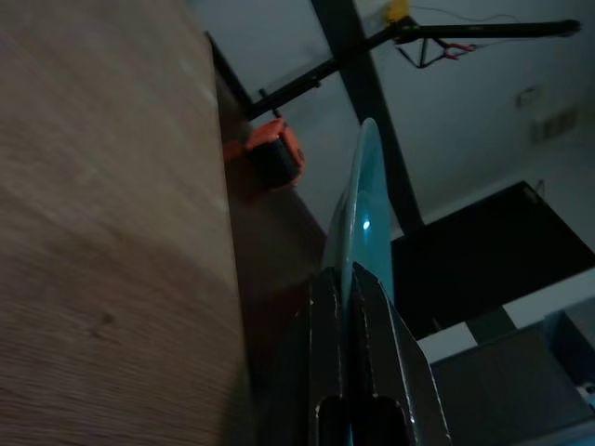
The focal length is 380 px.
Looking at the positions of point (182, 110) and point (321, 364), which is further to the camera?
point (182, 110)

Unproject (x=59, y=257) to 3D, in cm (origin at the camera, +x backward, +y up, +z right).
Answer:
(-12.8, -1.2, -8.5)

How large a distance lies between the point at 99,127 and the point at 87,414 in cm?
13.7

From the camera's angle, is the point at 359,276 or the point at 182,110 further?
the point at 182,110

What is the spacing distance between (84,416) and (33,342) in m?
0.027

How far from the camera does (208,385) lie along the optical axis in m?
0.175

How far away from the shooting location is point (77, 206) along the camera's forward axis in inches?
5.78

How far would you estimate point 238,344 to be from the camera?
0.737 feet

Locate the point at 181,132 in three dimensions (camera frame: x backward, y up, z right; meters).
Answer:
(-0.296, 0.073, -0.097)

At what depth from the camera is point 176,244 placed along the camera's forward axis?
0.207 m

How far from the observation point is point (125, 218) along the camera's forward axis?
17.4cm

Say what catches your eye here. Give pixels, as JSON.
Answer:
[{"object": "plate", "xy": [362, 214]}]

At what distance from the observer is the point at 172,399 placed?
14.7cm

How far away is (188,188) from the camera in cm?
25.9

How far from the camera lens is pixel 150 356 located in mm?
147

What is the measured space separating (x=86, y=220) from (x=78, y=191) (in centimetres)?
1.3

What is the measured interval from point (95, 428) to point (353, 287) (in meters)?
0.091
